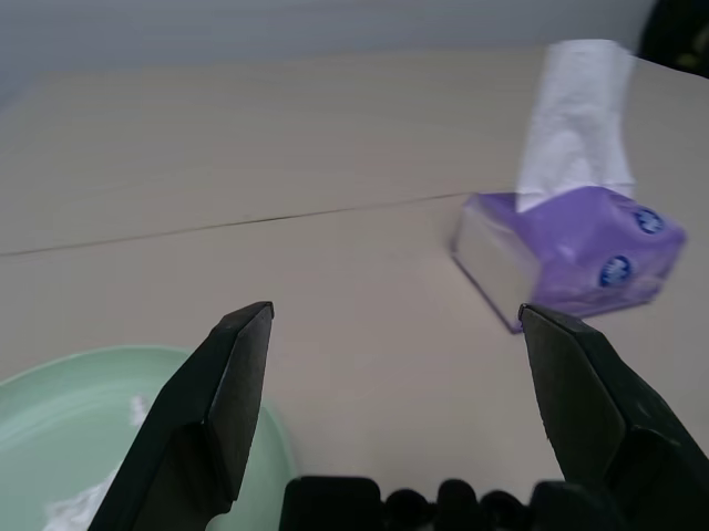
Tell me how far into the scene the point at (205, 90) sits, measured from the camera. 66.8 centimetres
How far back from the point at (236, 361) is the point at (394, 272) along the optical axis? 24.7 centimetres
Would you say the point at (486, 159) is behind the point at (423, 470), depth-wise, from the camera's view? yes
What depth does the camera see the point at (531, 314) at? 11.3 centimetres
